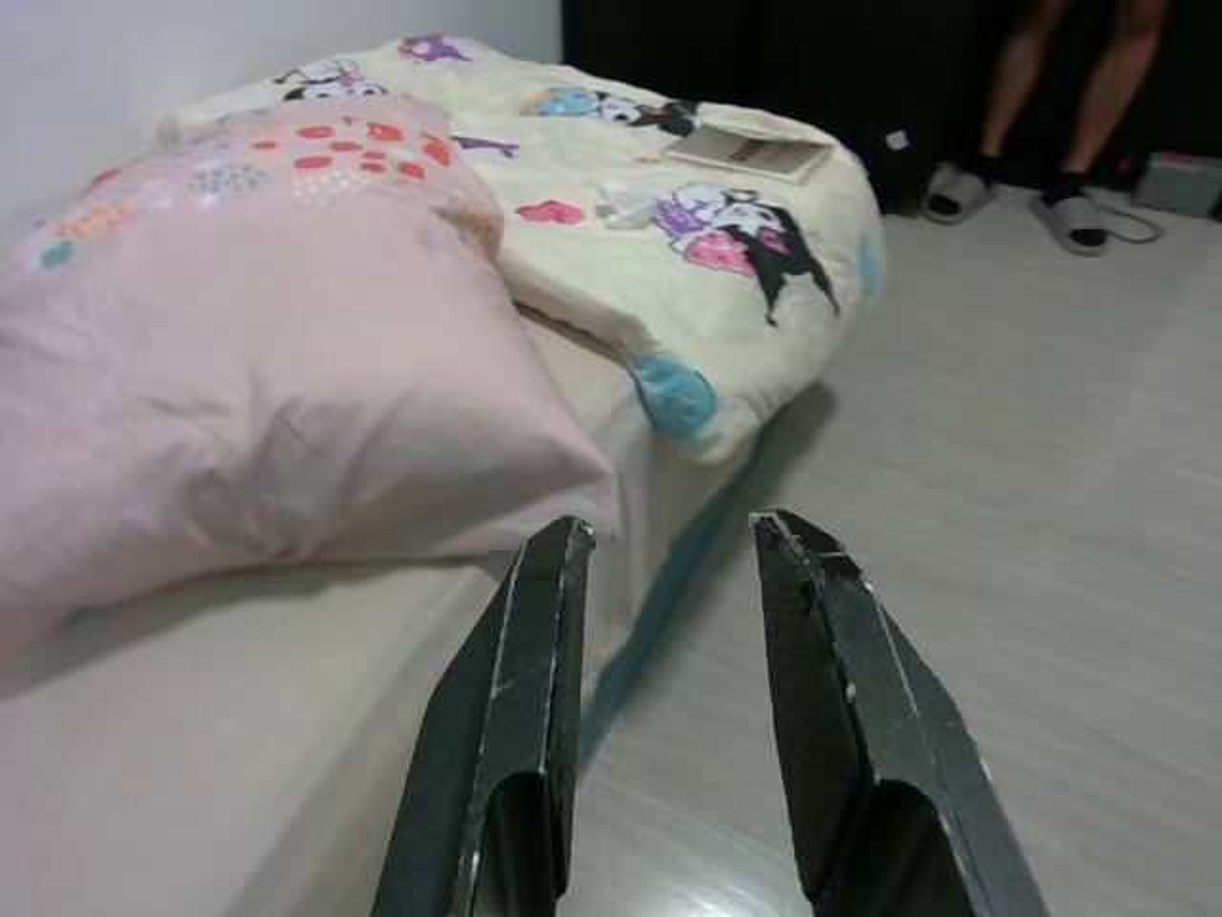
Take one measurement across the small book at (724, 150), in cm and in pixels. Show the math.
True size ≈ 20.3 cm
Endpoints: (674, 143), (817, 164)
Size in the image = √((817 − 674)² + (164 − 143)²) = 145 px
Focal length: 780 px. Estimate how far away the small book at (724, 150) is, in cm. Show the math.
Depth = focal length × true size ÷ size in the image = 780 × 20.3 ÷ 145 = 109.2 cm
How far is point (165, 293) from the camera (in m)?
0.53
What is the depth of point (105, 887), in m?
0.42
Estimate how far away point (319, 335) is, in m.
0.51
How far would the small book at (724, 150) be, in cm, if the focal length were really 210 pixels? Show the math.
Depth = focal length × true size ÷ size in the image = 210 × 20.3 ÷ 145 = 29.4 cm
